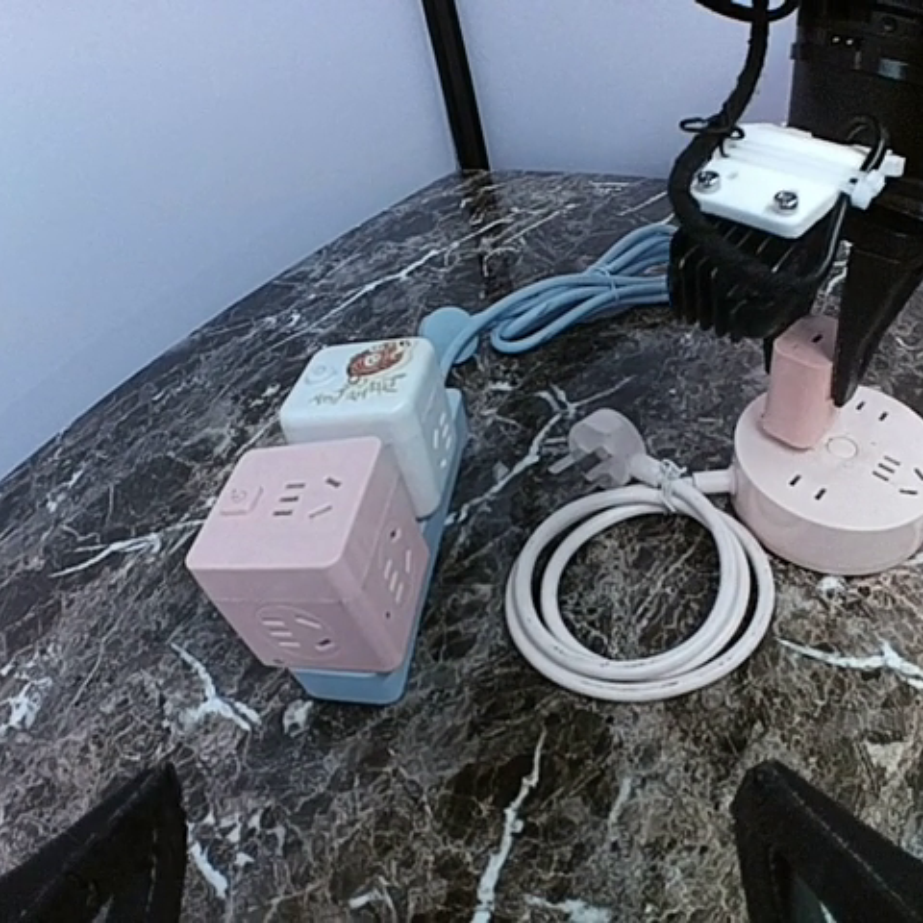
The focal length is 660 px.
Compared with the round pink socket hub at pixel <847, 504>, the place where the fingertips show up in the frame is lower.
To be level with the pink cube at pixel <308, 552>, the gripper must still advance 10.1 cm.
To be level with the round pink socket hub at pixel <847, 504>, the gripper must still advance 14.3 cm.
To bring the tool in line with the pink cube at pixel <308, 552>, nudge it left.
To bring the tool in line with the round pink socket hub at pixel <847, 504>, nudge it right.
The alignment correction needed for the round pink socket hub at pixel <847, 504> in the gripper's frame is 15.3 cm right and 2.1 cm down.
